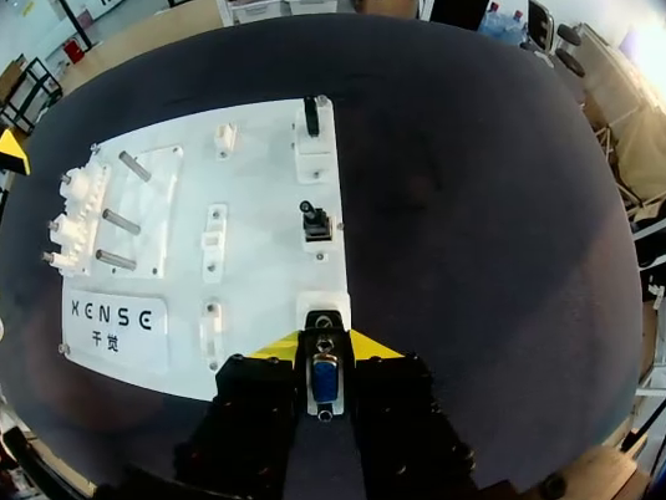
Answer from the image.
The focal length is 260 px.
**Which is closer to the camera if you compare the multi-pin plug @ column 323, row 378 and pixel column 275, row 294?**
Pretty sure it's the multi-pin plug @ column 323, row 378.

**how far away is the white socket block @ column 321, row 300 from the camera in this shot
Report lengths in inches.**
Maybe 6.6 in.

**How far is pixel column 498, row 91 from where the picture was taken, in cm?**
The camera is 23.2 cm from pixel column 498, row 91.

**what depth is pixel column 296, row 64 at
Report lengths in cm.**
Close to 23.6 cm.

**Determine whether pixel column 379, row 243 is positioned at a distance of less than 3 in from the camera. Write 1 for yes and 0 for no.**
0

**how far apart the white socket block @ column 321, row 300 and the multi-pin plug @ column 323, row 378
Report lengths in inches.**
Roughly 3.3 in.

